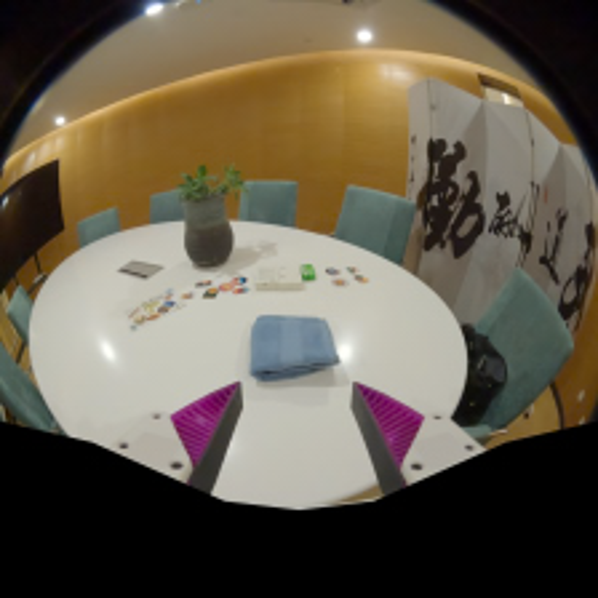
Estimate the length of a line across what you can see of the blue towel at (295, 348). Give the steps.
Actual size ≈ 17.1 cm
Edges: (252, 348), (335, 348)
Size in pixels = 335 - 252 = 83 px
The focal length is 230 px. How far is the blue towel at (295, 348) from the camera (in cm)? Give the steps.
Distance from the camera = focal length · actual size / size in pixels = 230 · 17.1 / 83 = 47.4 cm
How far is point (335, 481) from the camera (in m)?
0.284
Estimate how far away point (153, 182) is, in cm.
250.6
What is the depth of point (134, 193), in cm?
248.6
